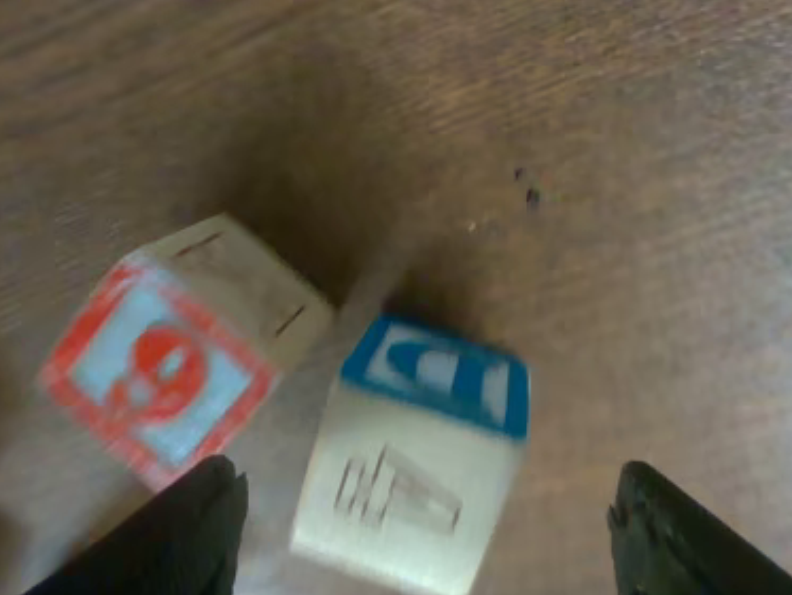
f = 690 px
Can I get the width of the pale cube @ (417, 455)?
1: 2.5 inches
2: 5.5 inches
3: 1.1 inches
Answer:
3
I'd like the distance from the camera to the pale cube @ (417, 455).
1: 4.0 inches
2: 2.7 inches
Answer:
1
How long is the pale cube @ (417, 455) at its longest point?
1: 0.5 inches
2: 1.1 inches
3: 0.7 inches
4: 1.6 inches
Answer:
4
